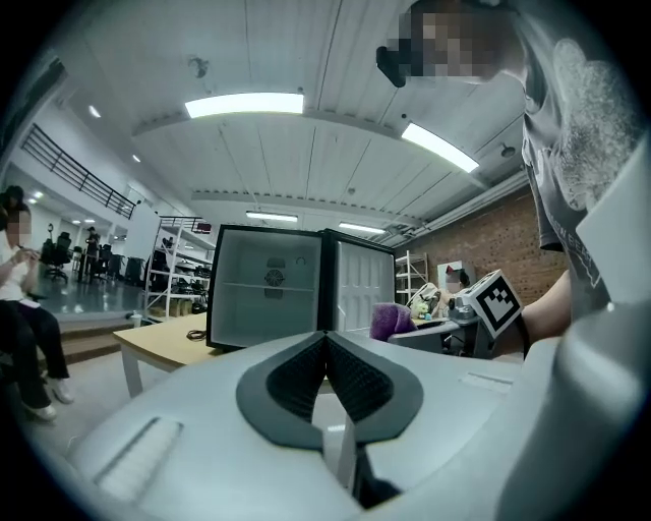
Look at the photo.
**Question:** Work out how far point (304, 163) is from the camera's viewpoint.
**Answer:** 216 cm.

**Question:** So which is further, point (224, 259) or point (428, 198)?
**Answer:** Point (428, 198).

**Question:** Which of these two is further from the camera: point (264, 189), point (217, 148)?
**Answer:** Point (264, 189).

